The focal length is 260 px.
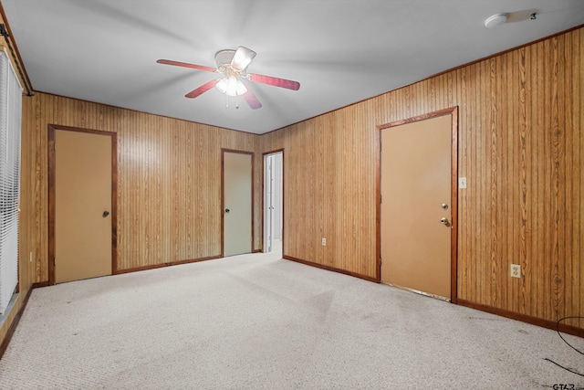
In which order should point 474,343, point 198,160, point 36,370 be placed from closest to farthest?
point 36,370, point 474,343, point 198,160

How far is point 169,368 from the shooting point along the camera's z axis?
1769 mm

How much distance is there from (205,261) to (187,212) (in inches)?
37.9

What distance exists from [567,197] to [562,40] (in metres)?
1.33

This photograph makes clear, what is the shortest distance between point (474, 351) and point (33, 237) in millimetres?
4863

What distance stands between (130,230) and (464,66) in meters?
4.90

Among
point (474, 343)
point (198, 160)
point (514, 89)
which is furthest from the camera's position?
point (198, 160)

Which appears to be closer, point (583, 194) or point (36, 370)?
point (36, 370)

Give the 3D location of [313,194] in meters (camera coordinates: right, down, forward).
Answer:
(0.37, -0.02, 4.55)

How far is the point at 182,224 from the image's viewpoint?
463 centimetres

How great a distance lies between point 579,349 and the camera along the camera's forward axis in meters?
1.98

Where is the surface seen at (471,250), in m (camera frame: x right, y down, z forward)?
(1.87, 0.58, 2.75)

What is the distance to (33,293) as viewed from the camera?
315 centimetres

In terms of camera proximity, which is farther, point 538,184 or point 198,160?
point 198,160

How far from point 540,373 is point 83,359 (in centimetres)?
310

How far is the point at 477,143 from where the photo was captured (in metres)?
2.71

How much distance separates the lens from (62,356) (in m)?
1.90

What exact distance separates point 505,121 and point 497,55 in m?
0.66

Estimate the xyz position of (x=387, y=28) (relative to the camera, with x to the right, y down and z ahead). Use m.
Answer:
(0.77, -1.35, 2.14)

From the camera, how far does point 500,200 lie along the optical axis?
2566 mm

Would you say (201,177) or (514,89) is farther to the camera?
(201,177)

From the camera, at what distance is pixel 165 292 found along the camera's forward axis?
3.19m

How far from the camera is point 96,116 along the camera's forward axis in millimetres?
3834
